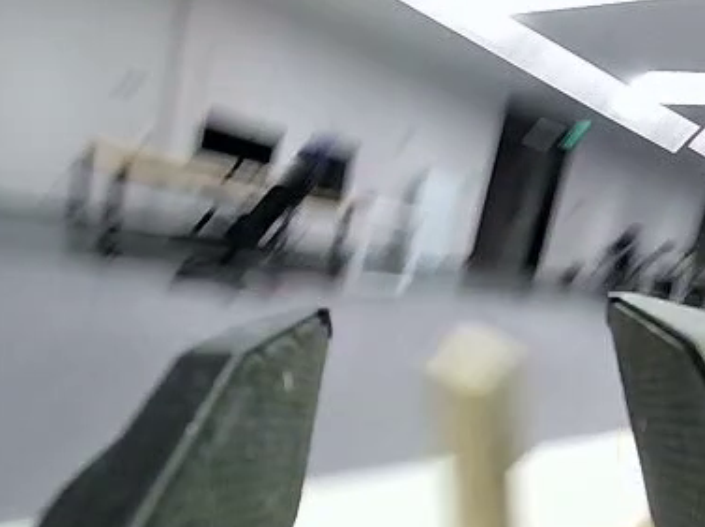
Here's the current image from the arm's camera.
Question: Tell me the distance from the viewpoint to the point at (143, 451).
A. 61mm B. 94mm
Answer: A

Question: Tell me the distance from the viewpoint to the point at (103, 464).
A. 122mm B. 61mm
Answer: B

Question: Tell me the distance from the viewpoint to the point at (90, 475).
A. 60mm B. 33mm
Answer: A

